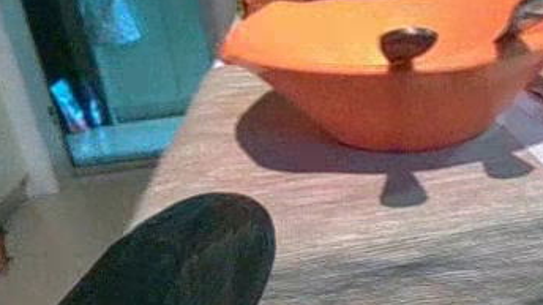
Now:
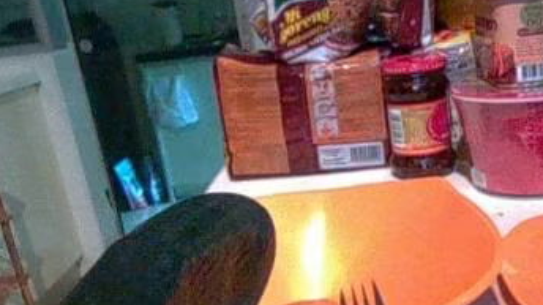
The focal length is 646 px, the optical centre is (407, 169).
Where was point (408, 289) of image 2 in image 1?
hidden
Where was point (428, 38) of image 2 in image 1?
out of view
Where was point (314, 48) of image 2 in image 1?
out of view
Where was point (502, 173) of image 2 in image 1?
hidden
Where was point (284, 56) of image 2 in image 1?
out of view
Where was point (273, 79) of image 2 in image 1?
out of view
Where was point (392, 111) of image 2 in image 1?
out of view
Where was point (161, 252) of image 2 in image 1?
on the gripper
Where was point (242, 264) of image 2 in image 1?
on the gripper
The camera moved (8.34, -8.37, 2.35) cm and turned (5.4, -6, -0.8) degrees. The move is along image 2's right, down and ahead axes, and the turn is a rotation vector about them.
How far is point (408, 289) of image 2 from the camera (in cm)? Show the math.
In image 1: hidden, so can't triangulate
Estimated depth ≈ 33.7 cm
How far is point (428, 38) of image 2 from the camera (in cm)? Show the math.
In image 1: out of view, so can't triangulate
Estimated depth ≈ 59.5 cm
